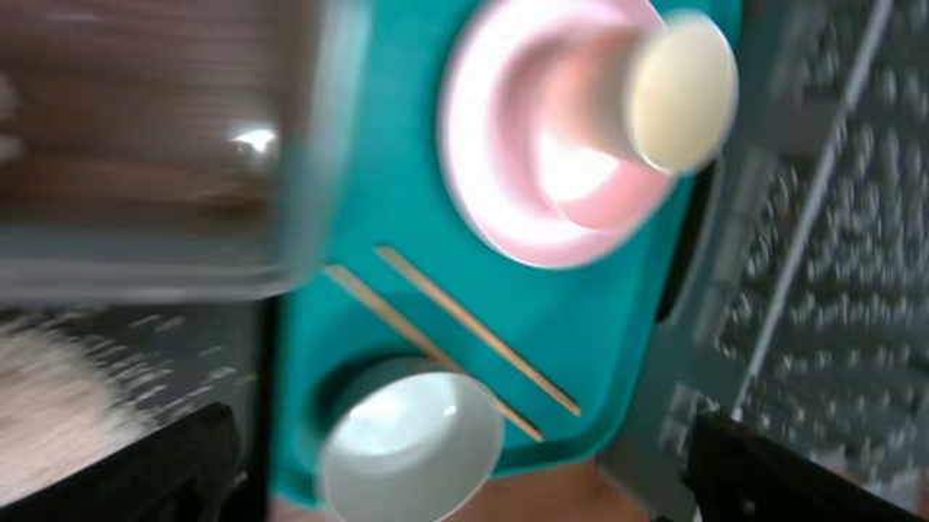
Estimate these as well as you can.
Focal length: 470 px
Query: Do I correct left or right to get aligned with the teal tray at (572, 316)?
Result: right
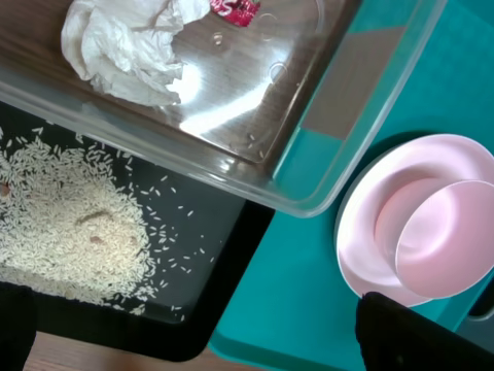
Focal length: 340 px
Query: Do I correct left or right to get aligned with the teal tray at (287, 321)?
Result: right
